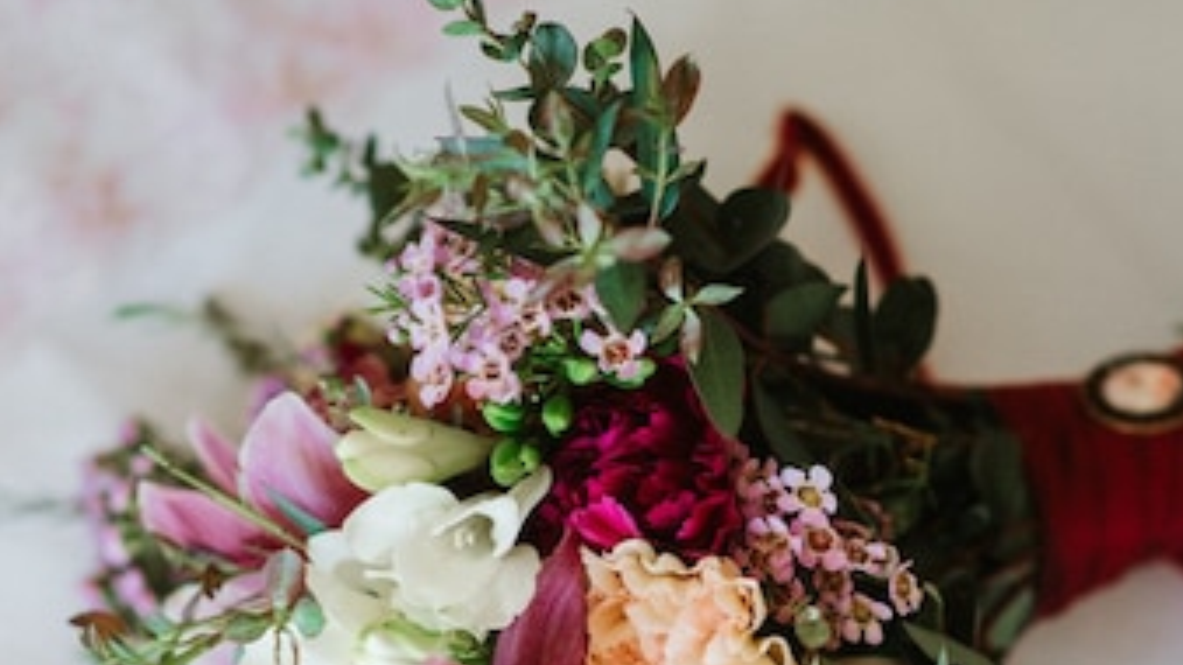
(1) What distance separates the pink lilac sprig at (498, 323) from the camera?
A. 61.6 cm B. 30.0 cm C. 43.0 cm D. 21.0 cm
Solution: A
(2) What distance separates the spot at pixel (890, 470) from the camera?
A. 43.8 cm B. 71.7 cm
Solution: B
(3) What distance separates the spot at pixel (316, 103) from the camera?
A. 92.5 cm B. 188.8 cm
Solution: A
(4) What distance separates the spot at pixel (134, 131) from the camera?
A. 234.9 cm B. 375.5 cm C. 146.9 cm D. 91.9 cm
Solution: D
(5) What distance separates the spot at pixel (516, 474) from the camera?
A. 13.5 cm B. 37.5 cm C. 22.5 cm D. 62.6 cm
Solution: D
